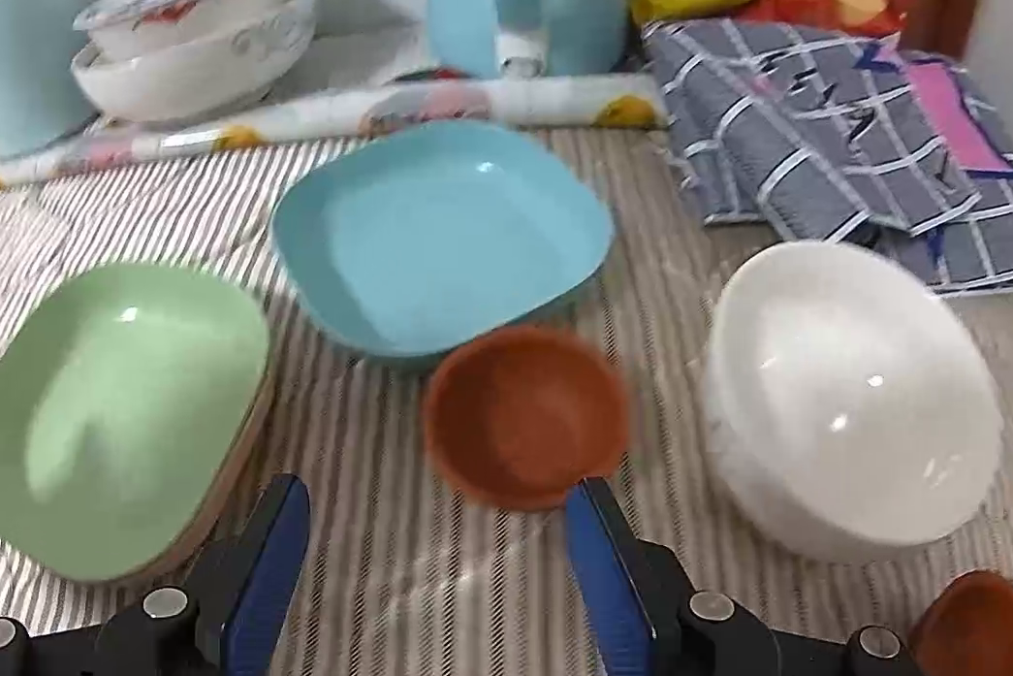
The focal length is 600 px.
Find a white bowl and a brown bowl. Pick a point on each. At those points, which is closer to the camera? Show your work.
White bowl: at (854, 404), depth ≈ 19.3 cm
Brown bowl: at (524, 419), depth ≈ 22.1 cm
Depths: 19.3 < 22.1
Closer to the camera: white bowl
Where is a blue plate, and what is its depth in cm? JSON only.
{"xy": [442, 235], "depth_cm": 29.0}
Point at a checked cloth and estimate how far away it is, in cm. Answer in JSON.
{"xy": [854, 133], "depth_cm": 27.0}
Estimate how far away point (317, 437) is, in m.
0.234
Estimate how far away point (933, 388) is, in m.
0.171
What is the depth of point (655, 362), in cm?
24.2
